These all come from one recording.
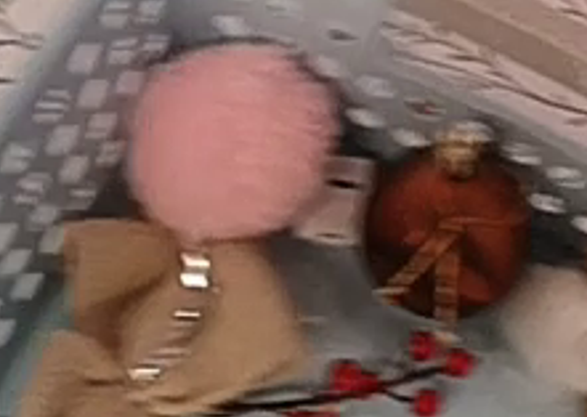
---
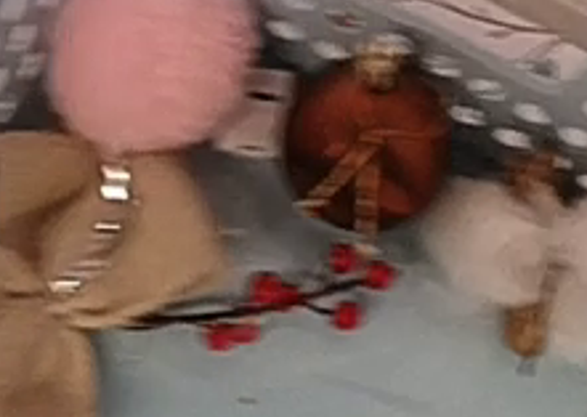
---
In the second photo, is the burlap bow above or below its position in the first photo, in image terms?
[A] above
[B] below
A
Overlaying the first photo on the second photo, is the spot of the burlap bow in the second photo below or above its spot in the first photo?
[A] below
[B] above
B
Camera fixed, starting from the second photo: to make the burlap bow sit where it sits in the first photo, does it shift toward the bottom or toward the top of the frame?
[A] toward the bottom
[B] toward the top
A
